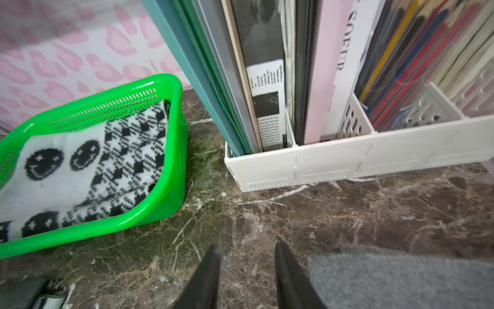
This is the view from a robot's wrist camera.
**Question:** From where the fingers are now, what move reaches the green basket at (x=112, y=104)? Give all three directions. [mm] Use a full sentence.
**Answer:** For the jaws to reach the green basket at (x=112, y=104), they need to travel 268 millimetres left, 18 millimetres up and 285 millimetres forward.

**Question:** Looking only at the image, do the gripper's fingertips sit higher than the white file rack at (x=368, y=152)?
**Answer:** No.

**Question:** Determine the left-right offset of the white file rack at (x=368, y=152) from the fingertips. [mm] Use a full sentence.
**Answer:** The horizontal offset in the image from the tool tip to the white file rack at (x=368, y=152) is 140 millimetres right.

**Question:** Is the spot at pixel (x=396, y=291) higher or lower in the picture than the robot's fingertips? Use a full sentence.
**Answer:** In the picture, the spot at pixel (x=396, y=291) appears lower than the robot's fingertips.

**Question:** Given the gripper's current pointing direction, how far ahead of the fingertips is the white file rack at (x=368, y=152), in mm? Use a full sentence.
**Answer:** Measured along the approach axis, the fingertips are short of the white file rack at (x=368, y=152) by 118 millimetres.

